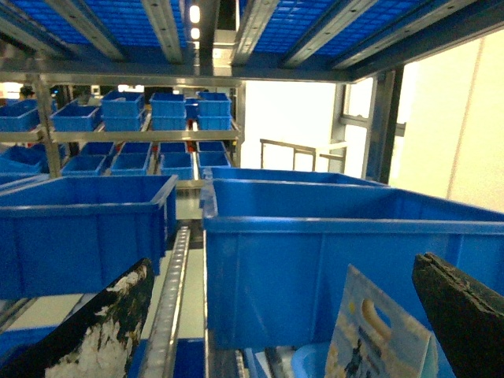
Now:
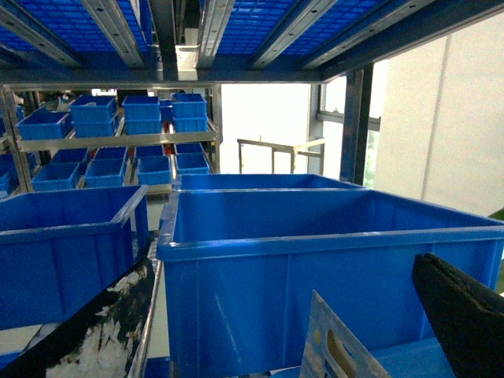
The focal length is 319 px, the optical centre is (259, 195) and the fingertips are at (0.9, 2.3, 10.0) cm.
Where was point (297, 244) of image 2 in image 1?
[331, 225]
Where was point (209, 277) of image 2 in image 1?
[248, 251]
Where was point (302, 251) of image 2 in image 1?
[336, 232]
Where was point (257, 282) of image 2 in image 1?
[292, 259]
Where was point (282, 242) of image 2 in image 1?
[317, 222]
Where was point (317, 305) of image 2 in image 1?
[353, 277]
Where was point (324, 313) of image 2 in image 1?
[360, 284]
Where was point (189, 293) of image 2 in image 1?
[230, 264]
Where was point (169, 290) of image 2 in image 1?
[211, 261]
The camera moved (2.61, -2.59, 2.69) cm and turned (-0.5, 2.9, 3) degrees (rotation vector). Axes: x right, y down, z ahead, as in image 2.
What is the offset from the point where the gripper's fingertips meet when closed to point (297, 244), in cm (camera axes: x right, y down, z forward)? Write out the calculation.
In image 1: (331, 225)
Lens distortion: small
Without the rotation = (331, 225) rotated by (0.5, -2.9, -3) degrees = (316, 219)
Shift in y = 219 - 244 = -25 px
Pixels from centre = 219 - 195 = 24 px
Depth = (focal length × move down - pixels from centre × move ahead) / shift = (319 × (-2.59) - 24 × 2.69) / (-25) = (-826.21 - 64.56) / (-25) = -890.77 / (-25) = 35.6 cm
Right of the camera = (x - centre x) × depth / focal length = (297 - 259) × 35.6 / 319 = 4.2 cm
Down from the camera = (y - centre y) × depth / focal length = (244 - 195) × 35.6 / 319 = 5.5 cm
Offset = (right, down, depth) - fingertips = (4.2, 5.5, 35.6) - (0.9, 2.3, 10.0) = (3.3, 3.2, 25.6) cm
Between the fingers? no
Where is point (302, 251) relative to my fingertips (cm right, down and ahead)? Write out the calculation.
In image 1: (336, 232)
Lens distortion: small
Without the rotation = (336, 232) rotated by (0.5, -2.9, -3) degrees = (321, 225)
Shift in y = 225 - 251 = -26 px
Pixels from centre = 225 - 195 = 30 px
Depth = (focal length × move down - pixels from centre × move ahead) / shift = (319 × (-2.59) - 30 × 2.69) / (-26) = (-826.21 - 80.7) / (-26) = -906.91 / (-26) = 34.9 cm
Right of the camera = (x - centre x) × depth / focal length = (302 - 259) × 34.9 / 319 = 4.7 cm
Down from the camera = (y - centre y) × depth / focal length = (251 - 195) × 34.9 / 319 = 6.1 cm
Offset = (right, down, depth) - fingertips = (4.7, 6.1, 34.9) - (0.9, 2.3, 10.0) = (3.8, 3.8, 24.9) cm
Between the fingers? no
